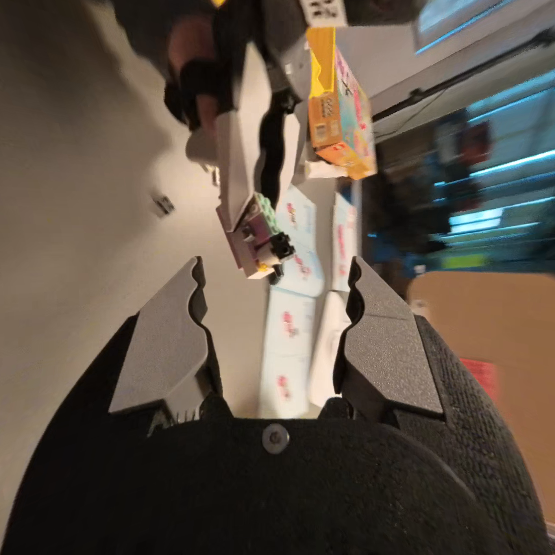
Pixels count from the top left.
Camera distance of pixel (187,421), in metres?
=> About 0.07 m.
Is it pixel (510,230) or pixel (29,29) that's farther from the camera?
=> Pixel (510,230), by depth.
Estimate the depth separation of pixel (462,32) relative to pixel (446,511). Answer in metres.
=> Estimated 2.37 m.
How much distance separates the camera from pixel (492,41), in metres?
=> 2.36 m from the camera.
